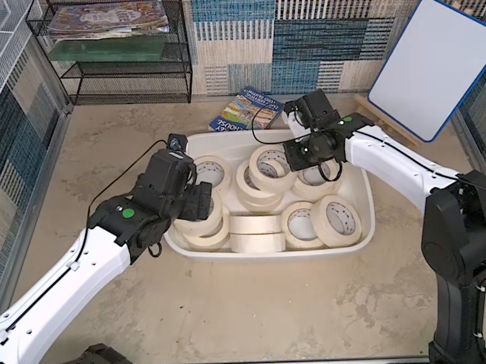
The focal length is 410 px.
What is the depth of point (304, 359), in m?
0.791
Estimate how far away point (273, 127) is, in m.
1.163
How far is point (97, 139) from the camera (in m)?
1.151
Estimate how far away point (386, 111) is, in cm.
107.8
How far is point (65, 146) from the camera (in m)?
1.139
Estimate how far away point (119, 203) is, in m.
0.556
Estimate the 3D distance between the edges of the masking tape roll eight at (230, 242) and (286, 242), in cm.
11.7
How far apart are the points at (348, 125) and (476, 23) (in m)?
0.430
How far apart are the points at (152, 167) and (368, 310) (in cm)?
56.2
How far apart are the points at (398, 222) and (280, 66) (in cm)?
54.1
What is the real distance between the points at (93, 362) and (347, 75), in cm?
97.4
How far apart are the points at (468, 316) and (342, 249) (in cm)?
29.5
